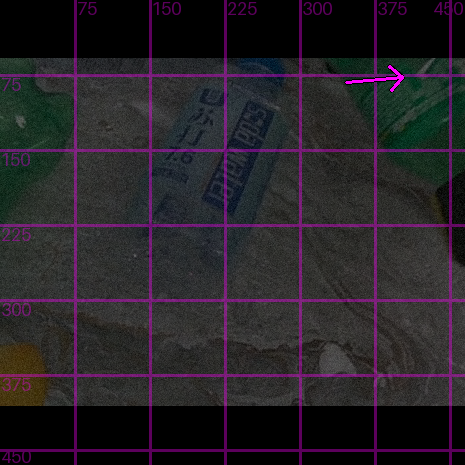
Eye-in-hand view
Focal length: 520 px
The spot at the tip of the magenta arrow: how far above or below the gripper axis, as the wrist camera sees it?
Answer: 5 mm up
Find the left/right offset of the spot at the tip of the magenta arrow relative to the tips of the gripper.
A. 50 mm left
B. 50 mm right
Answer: B
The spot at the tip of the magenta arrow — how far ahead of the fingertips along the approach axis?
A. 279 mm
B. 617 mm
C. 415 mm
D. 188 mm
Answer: D
